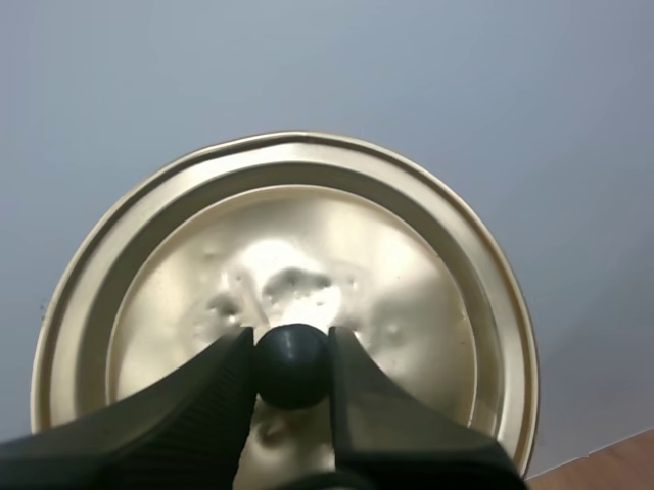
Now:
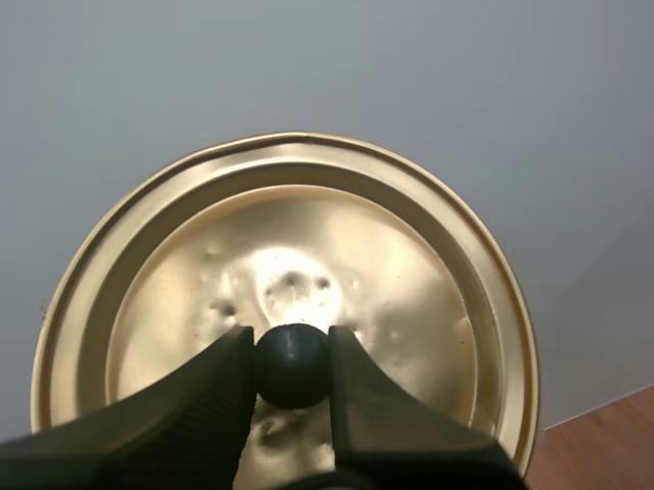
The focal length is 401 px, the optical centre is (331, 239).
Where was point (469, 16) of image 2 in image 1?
[461, 91]
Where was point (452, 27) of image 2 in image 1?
[447, 99]
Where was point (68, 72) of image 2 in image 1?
[136, 147]
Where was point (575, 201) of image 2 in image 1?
[571, 241]
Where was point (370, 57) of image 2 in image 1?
[378, 126]
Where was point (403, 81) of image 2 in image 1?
[407, 144]
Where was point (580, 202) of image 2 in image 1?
[576, 242]
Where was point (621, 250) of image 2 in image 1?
[621, 286]
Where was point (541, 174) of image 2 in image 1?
[535, 218]
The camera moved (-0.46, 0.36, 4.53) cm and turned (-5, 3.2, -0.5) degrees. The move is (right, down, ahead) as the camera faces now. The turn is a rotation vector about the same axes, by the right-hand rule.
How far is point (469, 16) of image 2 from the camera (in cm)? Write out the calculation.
Same point in image 1: (461, 91)
Lens distortion: small
With the camera's turn undone = (461, 91) rotated by (5, -3.2, 0.5) degrees = (442, 54)
Disparity in y = 54 - 16 = 38 px
Pixels from centre = 54 - 239 = -185 px
Depth = (focal length * move down - pixels from centre * move ahead) / disparity = (401 * 0.36 - (-185) * 4.53) / 38 = (144.36 - (-838.05)) / 38 = 982.41 / 38 = 25.9 cm
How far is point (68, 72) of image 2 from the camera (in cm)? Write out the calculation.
Same point in image 1: (136, 147)
Lens distortion: small
With the camera's turn undone = (136, 147) rotated by (5, -3.2, 0.5) degrees = (103, 104)
Disparity in x = 103 - 68 = 35 px
Pixels from centre = 103 - 331 = -228 px
Depth = (focal length * move right - pixels from centre * move ahead) / disparity = (401 * (-0.46) - (-228) * 4.53) / 35 = (-184.46 - (-1032.84)) / 35 = 848.38 / 35 = 24.2 cm
